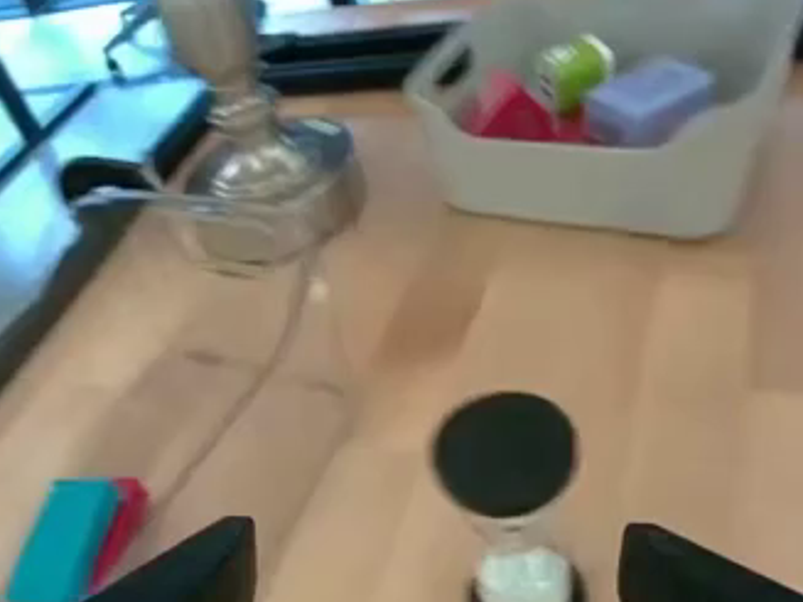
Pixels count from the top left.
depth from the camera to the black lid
Roughly 9.9 inches.
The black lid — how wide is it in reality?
Roughly 1.8 inches.
